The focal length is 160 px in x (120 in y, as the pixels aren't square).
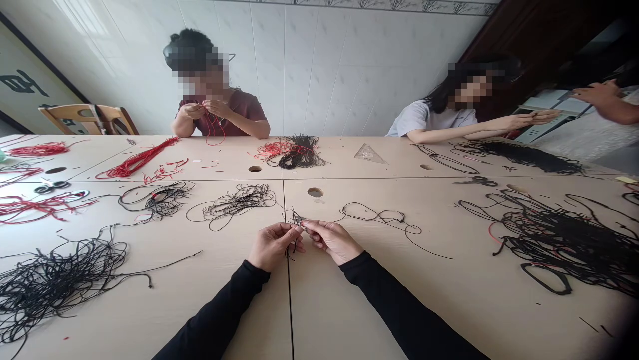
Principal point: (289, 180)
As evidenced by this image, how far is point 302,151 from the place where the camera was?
0.74m

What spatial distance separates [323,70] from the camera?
1.40 meters

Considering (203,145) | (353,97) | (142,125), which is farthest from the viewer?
(142,125)

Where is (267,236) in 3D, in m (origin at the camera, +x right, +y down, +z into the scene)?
(-0.042, 0.139, 0.297)

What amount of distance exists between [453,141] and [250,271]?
131.9 cm

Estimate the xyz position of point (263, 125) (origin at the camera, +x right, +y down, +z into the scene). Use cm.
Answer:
(-14.1, -40.0, 85.5)

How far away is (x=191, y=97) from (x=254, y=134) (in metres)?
0.53

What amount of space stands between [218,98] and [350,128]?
1575 mm

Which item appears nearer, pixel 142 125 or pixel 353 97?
pixel 353 97

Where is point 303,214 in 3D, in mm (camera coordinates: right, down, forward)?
(38, 117, 419)

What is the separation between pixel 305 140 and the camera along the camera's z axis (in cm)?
87.8

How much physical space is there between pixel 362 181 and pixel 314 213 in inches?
10.36

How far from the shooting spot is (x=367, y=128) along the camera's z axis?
1877 mm

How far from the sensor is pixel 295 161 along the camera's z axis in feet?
2.17

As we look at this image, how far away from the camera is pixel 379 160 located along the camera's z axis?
70.0 centimetres

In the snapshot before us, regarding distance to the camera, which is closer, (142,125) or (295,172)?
(295,172)

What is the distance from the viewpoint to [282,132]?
76.36 inches

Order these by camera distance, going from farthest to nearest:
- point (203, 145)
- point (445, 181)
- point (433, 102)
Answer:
point (433, 102)
point (203, 145)
point (445, 181)

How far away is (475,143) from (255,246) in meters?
1.36

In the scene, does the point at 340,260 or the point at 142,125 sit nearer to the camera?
the point at 340,260

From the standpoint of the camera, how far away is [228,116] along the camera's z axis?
709 millimetres

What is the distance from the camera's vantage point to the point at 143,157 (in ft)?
2.18

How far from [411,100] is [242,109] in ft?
5.86
